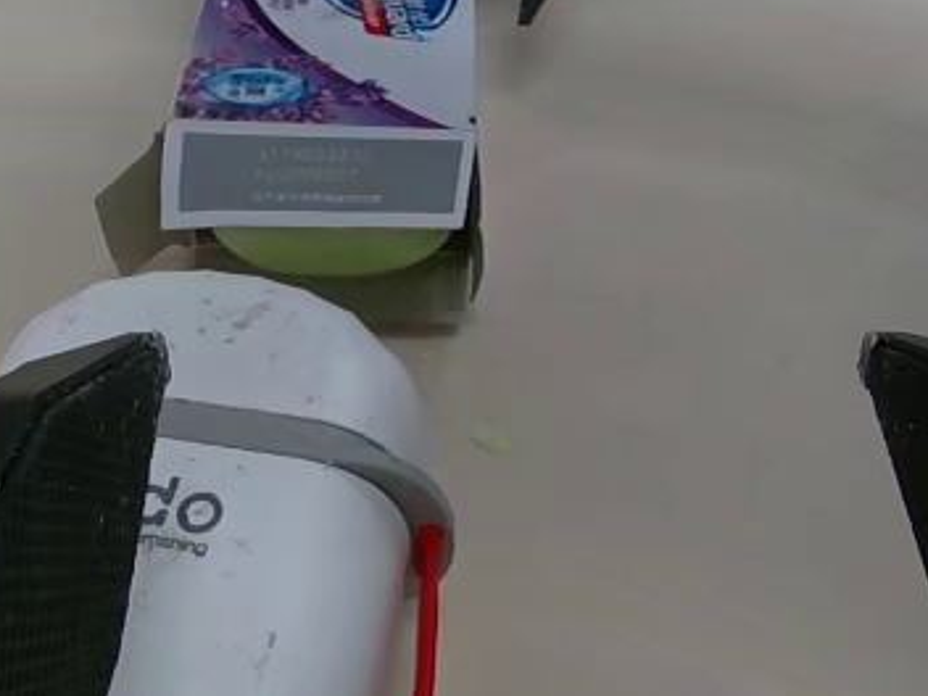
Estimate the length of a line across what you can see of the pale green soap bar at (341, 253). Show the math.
Physical span ~ 4.0 cm
Edge pixels: (233, 253), (436, 253)
Span in pixels = 436 - 233 = 203 px
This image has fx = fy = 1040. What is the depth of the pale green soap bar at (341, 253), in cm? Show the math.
Distance = focal length * physical span / span in pixels = 1040 * 4.0 / 203 = 20.5 cm
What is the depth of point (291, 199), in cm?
19.9
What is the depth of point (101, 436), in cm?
8.6
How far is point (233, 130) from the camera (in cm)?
20.2
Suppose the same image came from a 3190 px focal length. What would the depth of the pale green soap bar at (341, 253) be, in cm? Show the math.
Distance = focal length * physical span / span in pixels = 3190 * 4.0 / 203 = 62.9 cm
